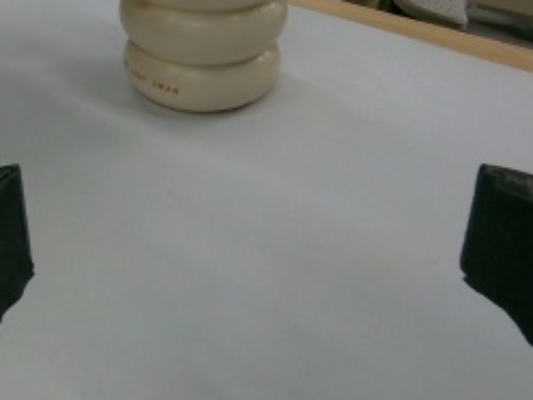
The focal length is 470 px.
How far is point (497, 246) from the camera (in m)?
0.083
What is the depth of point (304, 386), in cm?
16.3
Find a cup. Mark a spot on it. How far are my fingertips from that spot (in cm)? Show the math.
Where the fingertips would meet: pixel (240, 188), depth ~ 11.2 cm
Cup: pixel (200, 13), depth ~ 25.0 cm
Forward = object depth - fingertip depth = 25.0 - 11.2 = 13.8 cm
Right of the fingertips ~ -1.0 cm
Down from the fingertips ~ -8.3 cm
Total distance = sqrt(forward**2 + right**2 + down**2) = sqrt(13.8**2 + (-1.0)**2 + (-8.3)**2) = 16.1 cm
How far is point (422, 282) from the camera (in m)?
0.198
